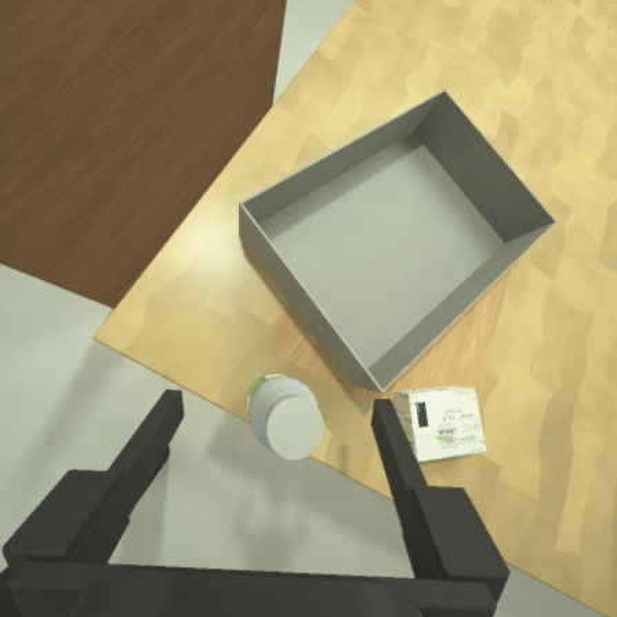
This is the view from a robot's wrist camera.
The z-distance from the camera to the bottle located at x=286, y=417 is 14.8 centimetres.
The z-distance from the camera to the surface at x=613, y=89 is 49.1 centimetres.
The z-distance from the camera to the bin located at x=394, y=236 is 32.0 centimetres.
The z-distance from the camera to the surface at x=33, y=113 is 36.7 centimetres.
